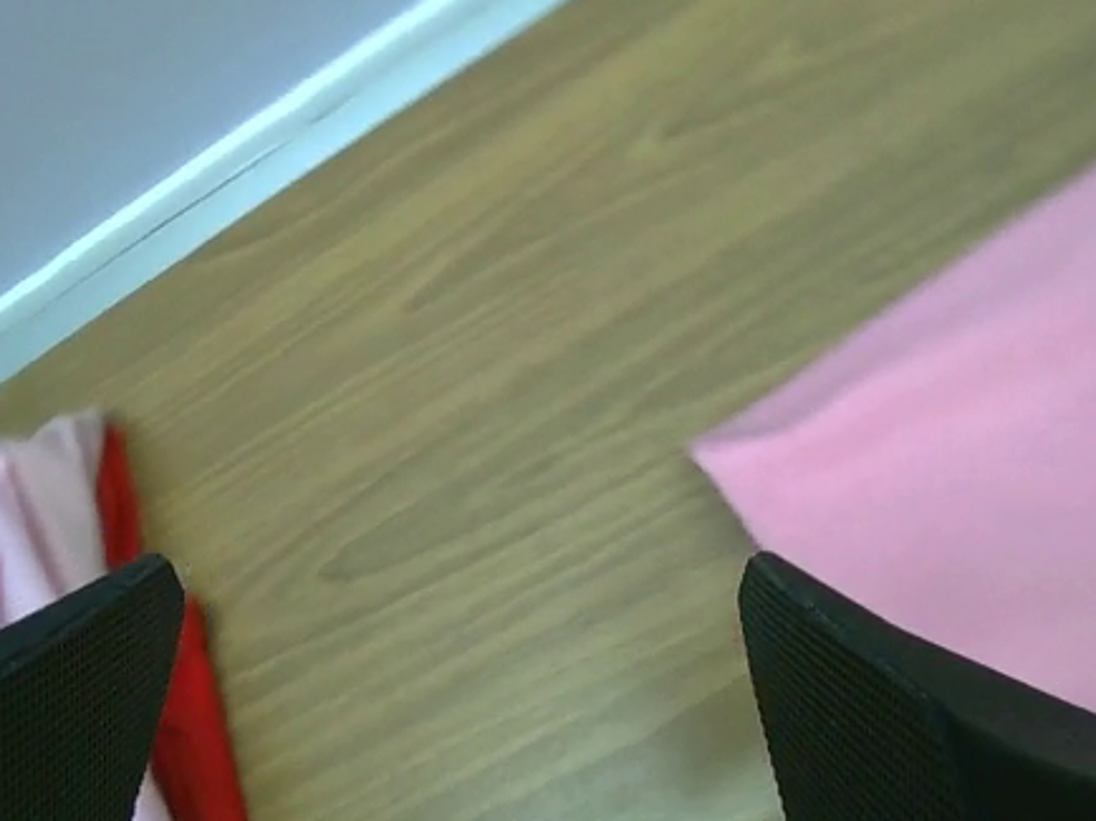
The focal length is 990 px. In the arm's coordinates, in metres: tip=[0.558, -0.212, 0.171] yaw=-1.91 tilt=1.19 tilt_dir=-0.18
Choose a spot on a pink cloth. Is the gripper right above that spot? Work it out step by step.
Pink cloth: at (1041, 466)
Where the gripper would land: (663, 653)
Gap right in the image ≈ 0.098 m
Gap up in the image ≈ 0.040 m
Image right, in the arm's axes = (cos(yaw), sin(yaw)) = (cos(-1.91), sin(-1.91)) = (-0.333, -0.943)
Image up, in the arm's axes = (-sin(yaw), cos(yaw)) = (0.943, -0.333)
Move = gap right * image right + gap up * image up = 0.098 * (-0.333, -0.943) + 0.040 * (0.943, -0.333) = (0.005, -0.106) m
New position = tip + move = (0.558, -0.212) + (0.005, -0.106) = (0.563, -0.318) m
Length of the move = sqrt(0.005^2 + (-0.106)^2) = 0.106 m
Lined up (within 0.02 m)? 0.106 >= 0.02, so no
